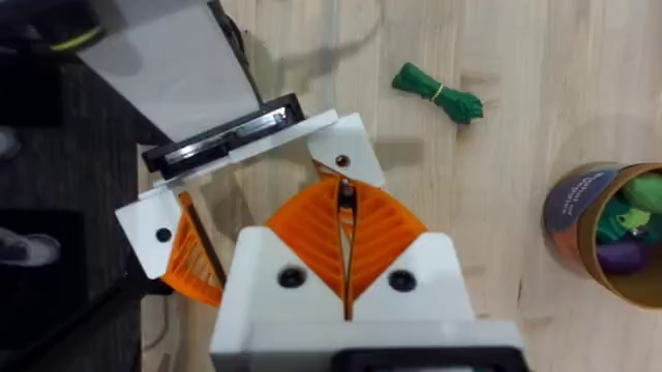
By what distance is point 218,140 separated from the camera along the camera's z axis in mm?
235

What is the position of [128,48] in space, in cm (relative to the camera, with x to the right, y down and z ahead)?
(-8.7, -5.6, 16.0)

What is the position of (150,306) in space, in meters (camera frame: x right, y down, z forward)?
(-0.218, 0.149, 0.445)

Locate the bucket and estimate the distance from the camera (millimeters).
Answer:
(579, 223), 367 millimeters

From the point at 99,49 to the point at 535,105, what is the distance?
0.43 metres

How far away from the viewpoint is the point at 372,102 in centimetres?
42.7

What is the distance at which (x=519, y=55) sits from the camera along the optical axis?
427 millimetres

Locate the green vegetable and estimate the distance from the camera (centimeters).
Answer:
(437, 92), 40.5 centimeters

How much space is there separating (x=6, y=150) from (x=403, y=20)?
1352 millimetres

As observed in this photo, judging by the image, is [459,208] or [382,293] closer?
[382,293]

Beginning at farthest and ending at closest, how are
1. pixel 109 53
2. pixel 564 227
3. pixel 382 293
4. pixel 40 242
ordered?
pixel 40 242 → pixel 564 227 → pixel 109 53 → pixel 382 293

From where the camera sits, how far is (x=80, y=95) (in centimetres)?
123.7

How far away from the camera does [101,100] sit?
1.24 meters

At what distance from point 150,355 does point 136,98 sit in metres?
0.38

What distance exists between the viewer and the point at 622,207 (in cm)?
38.5

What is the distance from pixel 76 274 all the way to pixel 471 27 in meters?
1.42

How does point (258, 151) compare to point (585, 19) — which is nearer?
point (258, 151)

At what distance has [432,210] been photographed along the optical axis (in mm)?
441

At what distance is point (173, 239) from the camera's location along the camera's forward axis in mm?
256
